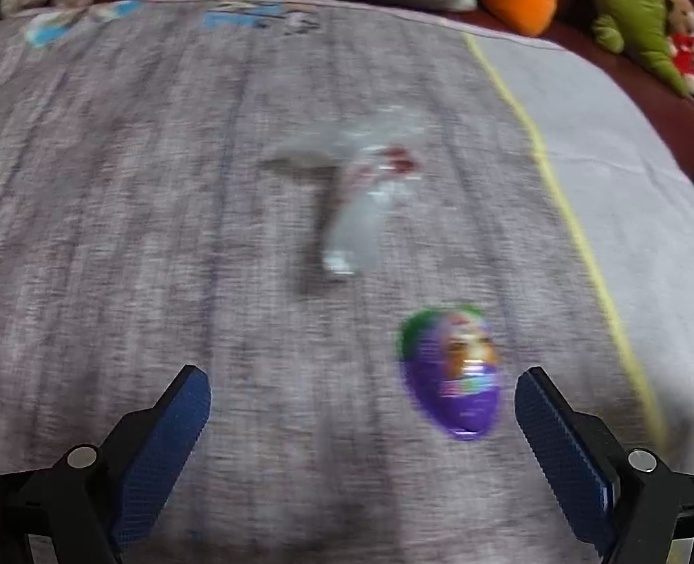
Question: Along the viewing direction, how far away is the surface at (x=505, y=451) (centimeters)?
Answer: The range from the camera to the surface at (x=505, y=451) is 18.1 centimeters.

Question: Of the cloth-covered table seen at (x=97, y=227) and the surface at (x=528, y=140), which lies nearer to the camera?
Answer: The cloth-covered table seen at (x=97, y=227) and the surface at (x=528, y=140) differ in depth, and the closer of them is the cloth-covered table seen at (x=97, y=227).

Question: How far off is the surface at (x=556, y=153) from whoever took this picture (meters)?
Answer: The distance between the lens and the surface at (x=556, y=153) is 0.324 meters.

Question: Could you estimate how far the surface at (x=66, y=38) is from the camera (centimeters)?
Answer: The camera is separated from the surface at (x=66, y=38) by 30.7 centimeters.

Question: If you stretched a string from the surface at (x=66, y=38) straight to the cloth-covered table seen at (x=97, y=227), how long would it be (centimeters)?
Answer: Measured point to point, the surface at (x=66, y=38) and the cloth-covered table seen at (x=97, y=227) are 27.8 centimeters apart.

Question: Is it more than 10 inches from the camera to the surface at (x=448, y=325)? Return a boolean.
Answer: false

